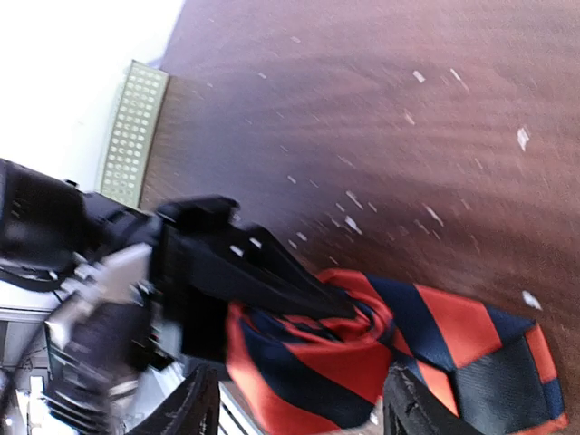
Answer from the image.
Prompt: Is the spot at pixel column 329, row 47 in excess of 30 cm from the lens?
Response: no

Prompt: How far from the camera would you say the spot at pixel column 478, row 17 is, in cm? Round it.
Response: That's 12 cm.

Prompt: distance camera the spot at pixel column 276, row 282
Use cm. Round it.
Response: 14 cm from the camera.

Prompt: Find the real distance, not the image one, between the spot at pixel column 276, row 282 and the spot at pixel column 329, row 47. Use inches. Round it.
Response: 7 in

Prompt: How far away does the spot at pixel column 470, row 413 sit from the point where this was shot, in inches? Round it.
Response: The camera is 4 in from the spot at pixel column 470, row 413.

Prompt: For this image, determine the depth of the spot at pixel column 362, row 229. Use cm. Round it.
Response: I'd say 17 cm.

